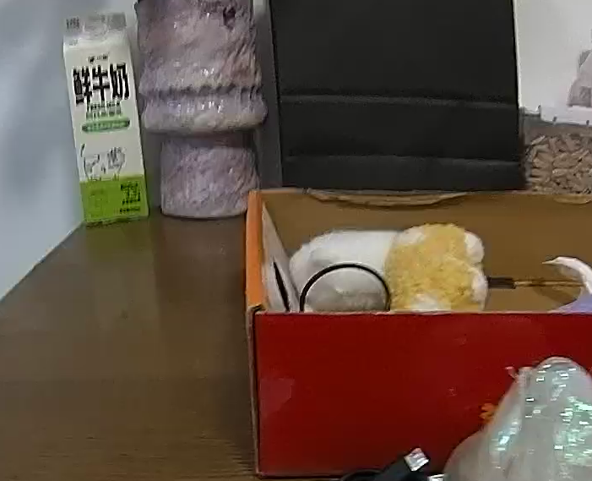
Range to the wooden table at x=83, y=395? roughly 30.8 centimetres
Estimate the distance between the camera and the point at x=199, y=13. roughly 60.4 centimetres
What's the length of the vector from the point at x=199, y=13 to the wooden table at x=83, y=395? roughly 42.9 centimetres
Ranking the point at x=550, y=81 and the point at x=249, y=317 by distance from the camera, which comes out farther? the point at x=550, y=81
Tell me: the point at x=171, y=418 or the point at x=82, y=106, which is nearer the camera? the point at x=171, y=418
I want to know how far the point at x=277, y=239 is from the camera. roughly 42.0 centimetres
